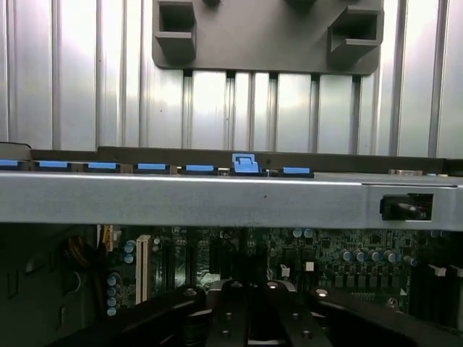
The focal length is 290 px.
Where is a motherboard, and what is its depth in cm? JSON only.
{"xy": [369, 264], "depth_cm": 25.7}
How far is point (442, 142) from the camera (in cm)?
27.3
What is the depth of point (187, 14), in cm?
22.5
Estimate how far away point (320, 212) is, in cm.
10.0
